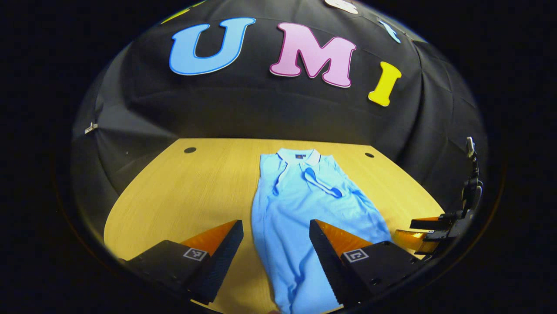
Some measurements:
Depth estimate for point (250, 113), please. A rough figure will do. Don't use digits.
fifty-two centimetres
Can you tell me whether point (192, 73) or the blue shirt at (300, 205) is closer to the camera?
the blue shirt at (300, 205)
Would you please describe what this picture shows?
A wide-angle view shows a light blue garment lying on a wooden table between two black and orange gripper fingers, with colourful letters on a dark backdrop behind.
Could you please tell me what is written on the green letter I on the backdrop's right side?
That letter I is yellow, not green.
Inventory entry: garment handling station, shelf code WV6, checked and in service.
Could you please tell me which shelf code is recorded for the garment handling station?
The recorded shelf code is WV6.
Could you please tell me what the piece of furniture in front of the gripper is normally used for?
A table is normally used for placing things on or working at.
